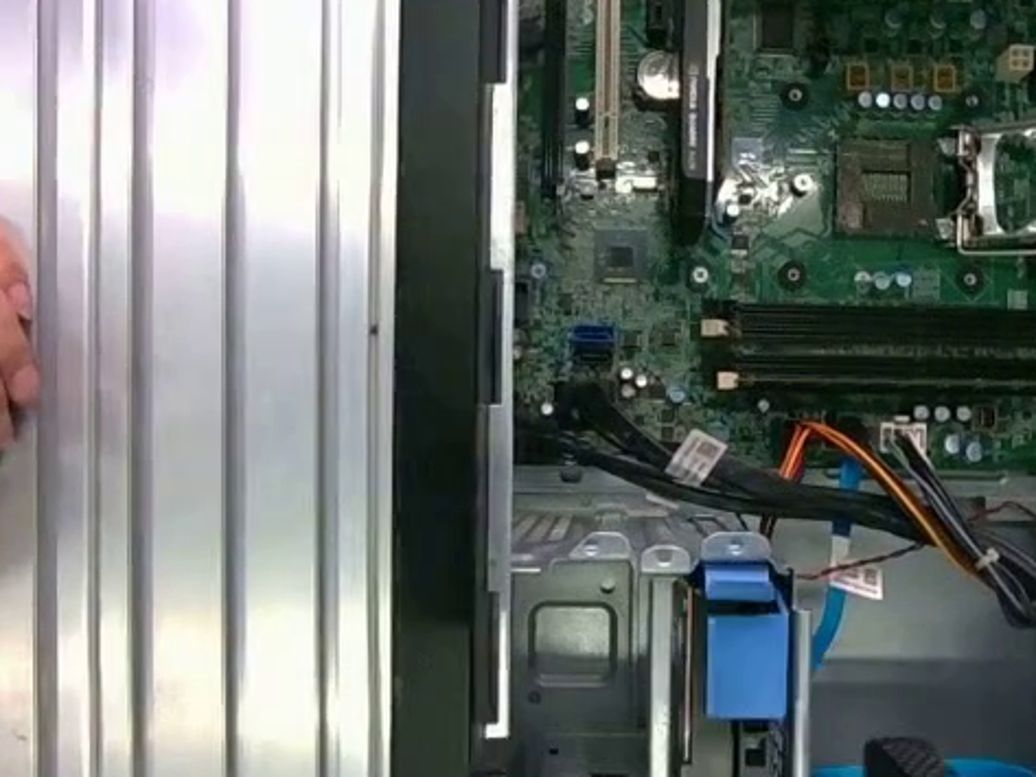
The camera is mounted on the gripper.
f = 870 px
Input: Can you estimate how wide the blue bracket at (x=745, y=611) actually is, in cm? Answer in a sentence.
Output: It measures about 2 cm.
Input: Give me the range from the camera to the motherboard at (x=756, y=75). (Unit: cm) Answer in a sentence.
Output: The depth is 36 cm.
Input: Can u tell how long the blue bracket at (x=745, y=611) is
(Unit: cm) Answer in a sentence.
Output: My estimate is 4 cm.
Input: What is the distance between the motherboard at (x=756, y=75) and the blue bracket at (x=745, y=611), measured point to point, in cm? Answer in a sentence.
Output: It comes to 24 cm.
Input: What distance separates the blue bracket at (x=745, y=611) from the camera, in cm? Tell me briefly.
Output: 22 cm or so.
